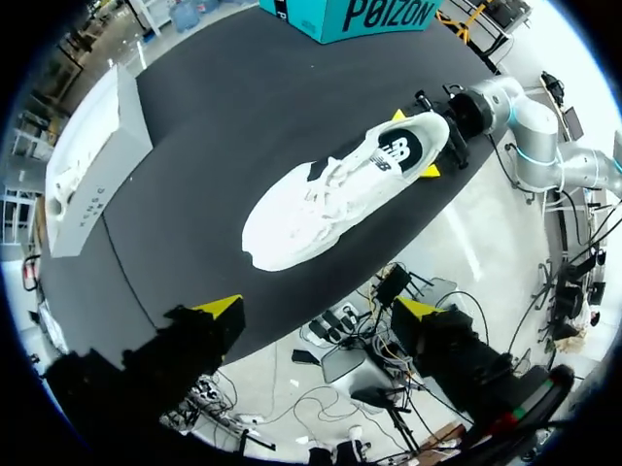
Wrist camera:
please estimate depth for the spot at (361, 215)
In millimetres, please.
Estimated at 212 millimetres.
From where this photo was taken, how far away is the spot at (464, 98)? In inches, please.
The camera is 7.5 inches from the spot at (464, 98).
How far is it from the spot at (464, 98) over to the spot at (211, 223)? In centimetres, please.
41.9 centimetres
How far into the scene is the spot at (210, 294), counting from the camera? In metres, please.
About 0.272 metres.
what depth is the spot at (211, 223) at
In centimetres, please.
Depth: 27.4 centimetres.
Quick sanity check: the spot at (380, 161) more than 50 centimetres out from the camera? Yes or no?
no
